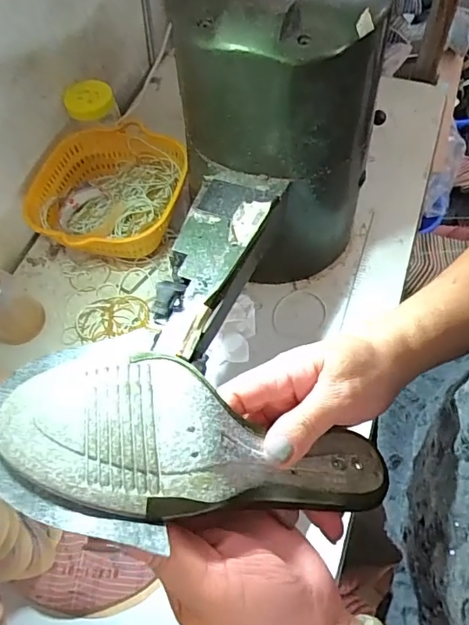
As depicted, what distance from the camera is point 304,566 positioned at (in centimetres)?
23.2

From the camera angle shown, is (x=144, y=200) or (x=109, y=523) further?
(x=144, y=200)

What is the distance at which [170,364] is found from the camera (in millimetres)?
246

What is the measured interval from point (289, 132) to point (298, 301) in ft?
0.795

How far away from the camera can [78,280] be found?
2.179 ft

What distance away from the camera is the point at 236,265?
0.444m

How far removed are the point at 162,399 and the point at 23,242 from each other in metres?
0.550

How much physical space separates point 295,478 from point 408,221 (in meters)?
0.546

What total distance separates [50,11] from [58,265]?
35.6 centimetres

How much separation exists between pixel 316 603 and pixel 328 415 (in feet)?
0.294

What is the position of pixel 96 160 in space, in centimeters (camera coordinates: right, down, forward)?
(-21.4, -23.5, 73.0)

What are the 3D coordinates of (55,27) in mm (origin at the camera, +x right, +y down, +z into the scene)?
(-265, -421, 698)

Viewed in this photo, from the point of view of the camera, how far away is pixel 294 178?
1.596 ft

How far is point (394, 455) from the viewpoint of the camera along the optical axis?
489 mm

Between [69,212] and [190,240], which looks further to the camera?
[69,212]

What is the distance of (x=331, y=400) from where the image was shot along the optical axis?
0.860 ft

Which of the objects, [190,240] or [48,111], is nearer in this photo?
[190,240]

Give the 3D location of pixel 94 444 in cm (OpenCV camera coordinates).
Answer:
(-6.5, 6.1, 21.8)

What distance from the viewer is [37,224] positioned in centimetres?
62.7

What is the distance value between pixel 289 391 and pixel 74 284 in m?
0.474

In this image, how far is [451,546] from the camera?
27.0 centimetres

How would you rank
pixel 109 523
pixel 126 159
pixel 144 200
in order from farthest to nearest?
pixel 126 159, pixel 144 200, pixel 109 523

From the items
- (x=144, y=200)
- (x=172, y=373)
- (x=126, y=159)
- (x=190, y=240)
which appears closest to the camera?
(x=172, y=373)
